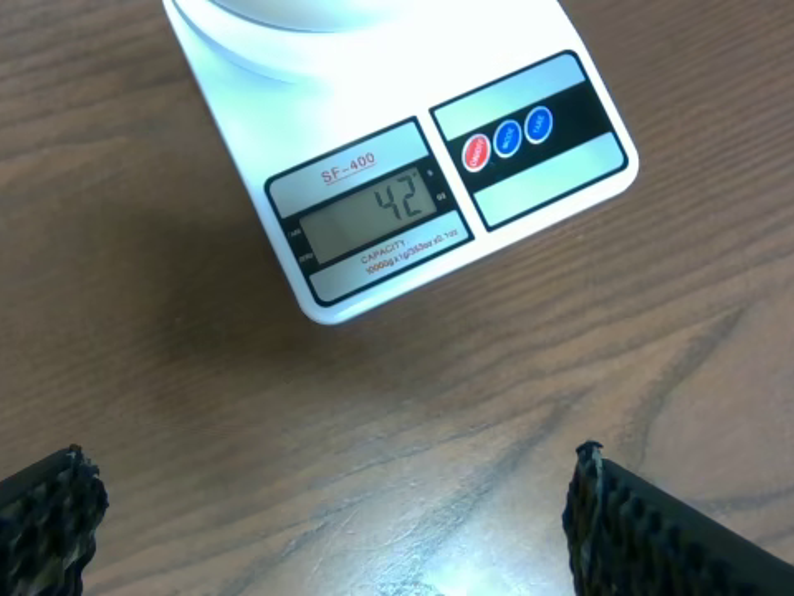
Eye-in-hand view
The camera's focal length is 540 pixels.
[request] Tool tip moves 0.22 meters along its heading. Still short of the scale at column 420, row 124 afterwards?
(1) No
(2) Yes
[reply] (1) No
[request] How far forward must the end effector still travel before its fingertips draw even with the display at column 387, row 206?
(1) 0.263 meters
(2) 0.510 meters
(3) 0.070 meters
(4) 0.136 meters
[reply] (4) 0.136 meters
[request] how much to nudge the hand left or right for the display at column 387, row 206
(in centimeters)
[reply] Right by 2.0 centimeters.
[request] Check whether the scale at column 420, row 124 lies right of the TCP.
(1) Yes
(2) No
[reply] (1) Yes
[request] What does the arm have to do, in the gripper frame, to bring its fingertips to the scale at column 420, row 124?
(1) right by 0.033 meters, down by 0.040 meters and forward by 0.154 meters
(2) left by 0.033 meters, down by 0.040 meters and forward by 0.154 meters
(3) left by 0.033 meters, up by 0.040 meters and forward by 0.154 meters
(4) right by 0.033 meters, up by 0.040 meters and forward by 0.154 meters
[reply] (4) right by 0.033 meters, up by 0.040 meters and forward by 0.154 meters
